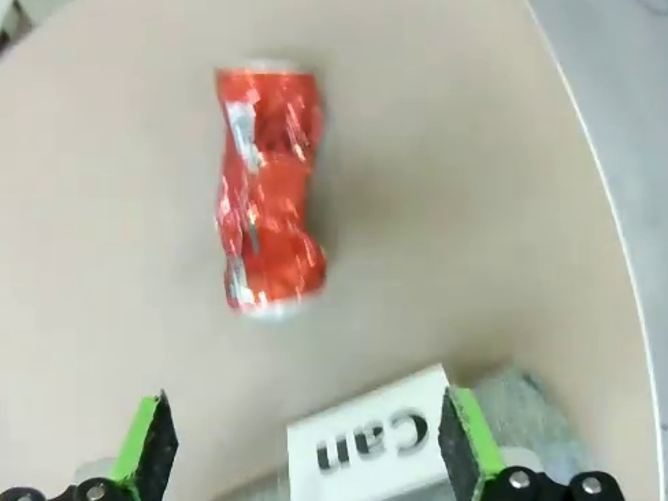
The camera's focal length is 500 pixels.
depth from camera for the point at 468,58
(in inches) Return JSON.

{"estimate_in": 10.3}

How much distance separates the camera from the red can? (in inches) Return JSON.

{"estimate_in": 9.4}

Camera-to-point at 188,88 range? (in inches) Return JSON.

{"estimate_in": 10.5}

